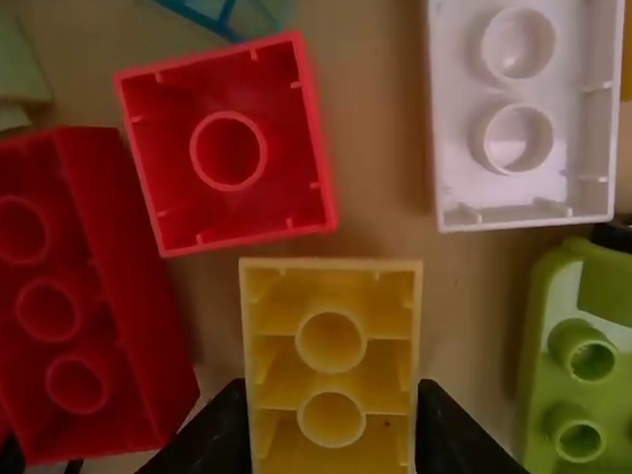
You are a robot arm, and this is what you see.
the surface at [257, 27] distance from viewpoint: 9.0cm
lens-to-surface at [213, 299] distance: 10.6cm
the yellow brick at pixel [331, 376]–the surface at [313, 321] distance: 1.1cm
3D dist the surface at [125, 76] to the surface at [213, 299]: 5.4cm
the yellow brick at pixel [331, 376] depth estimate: 8.3cm
